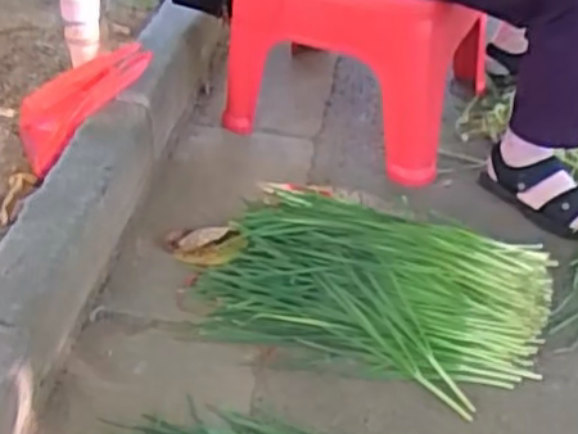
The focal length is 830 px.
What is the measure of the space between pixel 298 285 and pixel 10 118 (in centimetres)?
68.2

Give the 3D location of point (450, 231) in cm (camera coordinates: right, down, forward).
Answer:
(22.7, 2.1, 116.8)

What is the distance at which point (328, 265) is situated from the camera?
116.9 centimetres

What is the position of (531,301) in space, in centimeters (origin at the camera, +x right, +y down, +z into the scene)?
(32.6, 11.3, 111.5)

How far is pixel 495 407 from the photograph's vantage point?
41.37 inches

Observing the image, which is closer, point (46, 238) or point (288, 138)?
point (46, 238)

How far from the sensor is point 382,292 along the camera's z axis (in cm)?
114.3

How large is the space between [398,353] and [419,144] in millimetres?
456

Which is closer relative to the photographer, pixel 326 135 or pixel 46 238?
pixel 46 238

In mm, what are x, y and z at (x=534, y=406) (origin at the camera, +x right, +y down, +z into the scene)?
(316, 243, 1057)

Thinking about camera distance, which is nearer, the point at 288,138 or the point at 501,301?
the point at 501,301

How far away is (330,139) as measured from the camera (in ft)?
4.951

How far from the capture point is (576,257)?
124.8cm

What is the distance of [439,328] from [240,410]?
0.287 meters

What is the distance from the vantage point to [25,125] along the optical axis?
4.846 ft

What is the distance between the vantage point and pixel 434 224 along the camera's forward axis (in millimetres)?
1228

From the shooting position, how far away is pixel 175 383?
108.6cm

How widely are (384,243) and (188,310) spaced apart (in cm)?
29.5

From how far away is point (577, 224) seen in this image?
1278mm

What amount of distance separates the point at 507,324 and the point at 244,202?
0.483 meters

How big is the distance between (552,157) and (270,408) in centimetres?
60.8

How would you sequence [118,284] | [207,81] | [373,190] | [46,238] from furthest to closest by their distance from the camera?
[207,81] → [373,190] → [118,284] → [46,238]

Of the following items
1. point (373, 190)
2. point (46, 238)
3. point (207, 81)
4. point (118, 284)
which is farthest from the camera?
point (207, 81)
